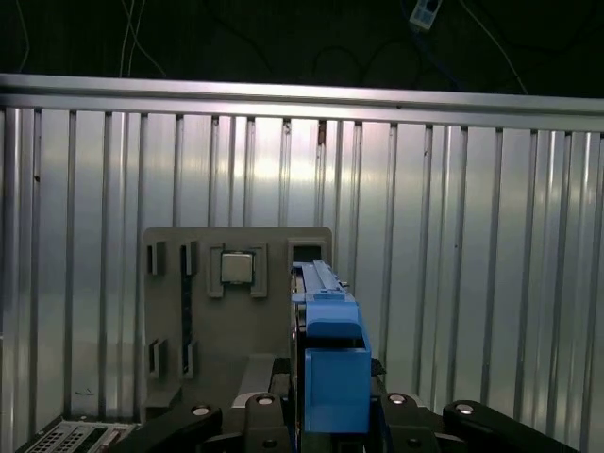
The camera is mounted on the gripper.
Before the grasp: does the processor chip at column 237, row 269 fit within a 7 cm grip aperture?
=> yes
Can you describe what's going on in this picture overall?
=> A black gripper at the bottom of the view is by a bright blue plastic part, with a grey panel behind it that has slots and a small silvery piece mounted on it. Behind everything is a ribbed silver metal surface, and the area above it is dark with a few thin cables.
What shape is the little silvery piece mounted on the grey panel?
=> Roughly square
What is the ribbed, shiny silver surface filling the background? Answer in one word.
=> Metal
